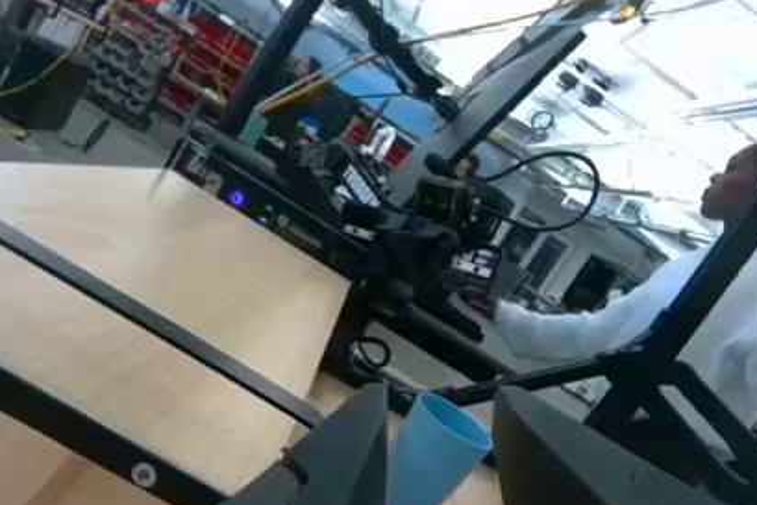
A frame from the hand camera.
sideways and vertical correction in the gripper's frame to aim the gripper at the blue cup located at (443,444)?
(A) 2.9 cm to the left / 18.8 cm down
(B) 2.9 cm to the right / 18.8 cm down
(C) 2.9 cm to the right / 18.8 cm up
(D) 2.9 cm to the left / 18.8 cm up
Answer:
B
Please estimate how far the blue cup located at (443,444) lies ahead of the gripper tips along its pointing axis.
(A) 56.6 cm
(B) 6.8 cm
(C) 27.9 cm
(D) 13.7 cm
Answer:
C
